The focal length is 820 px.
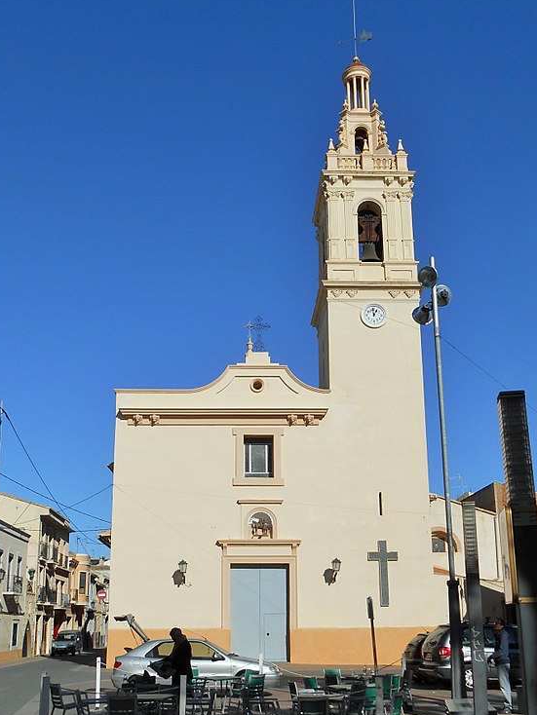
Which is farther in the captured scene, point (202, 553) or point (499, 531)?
point (499, 531)

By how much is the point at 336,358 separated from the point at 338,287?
2.63 meters

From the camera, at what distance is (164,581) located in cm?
2681

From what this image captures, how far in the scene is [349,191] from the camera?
31399 mm

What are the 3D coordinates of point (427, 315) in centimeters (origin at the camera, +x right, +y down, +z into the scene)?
(347, -91, 1821)

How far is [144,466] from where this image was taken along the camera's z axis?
92.5 feet

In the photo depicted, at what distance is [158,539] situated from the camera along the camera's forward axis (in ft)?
89.5

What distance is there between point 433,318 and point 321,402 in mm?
11928

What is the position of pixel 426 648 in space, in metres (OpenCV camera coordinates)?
(4.03, 7.40, 20.58)

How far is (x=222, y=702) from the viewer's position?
14839 millimetres

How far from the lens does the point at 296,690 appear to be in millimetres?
12011

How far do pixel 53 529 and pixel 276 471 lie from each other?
33936 mm

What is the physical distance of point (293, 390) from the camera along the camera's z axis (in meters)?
29.3

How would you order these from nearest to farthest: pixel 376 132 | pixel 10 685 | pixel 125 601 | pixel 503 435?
pixel 503 435, pixel 10 685, pixel 125 601, pixel 376 132

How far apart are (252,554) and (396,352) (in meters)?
8.95

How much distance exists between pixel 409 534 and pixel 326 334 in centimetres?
788

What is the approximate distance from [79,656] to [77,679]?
18.7m

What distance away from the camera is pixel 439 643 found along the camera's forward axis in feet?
65.8

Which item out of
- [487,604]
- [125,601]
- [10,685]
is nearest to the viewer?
[10,685]

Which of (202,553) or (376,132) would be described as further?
(376,132)

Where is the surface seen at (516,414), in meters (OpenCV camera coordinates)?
(1.78, 0.41, 5.94)

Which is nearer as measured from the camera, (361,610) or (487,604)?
(361,610)

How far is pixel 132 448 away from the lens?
2837cm
